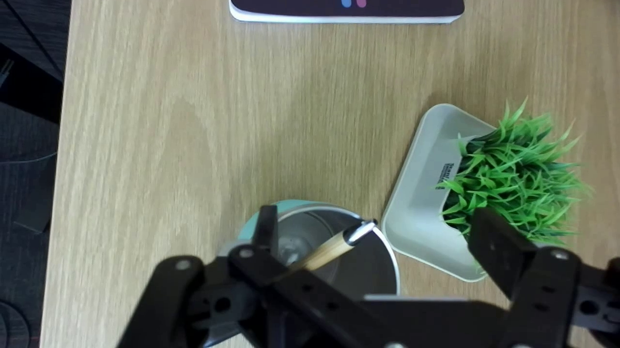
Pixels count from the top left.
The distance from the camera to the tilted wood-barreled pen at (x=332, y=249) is 19.7 cm.
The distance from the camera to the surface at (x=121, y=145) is 26.1 cm.
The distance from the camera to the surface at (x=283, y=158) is 28.7 cm.
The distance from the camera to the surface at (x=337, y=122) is 29.8 cm.
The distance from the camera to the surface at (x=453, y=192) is 26.7 cm.
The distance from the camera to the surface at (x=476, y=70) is 32.8 cm.
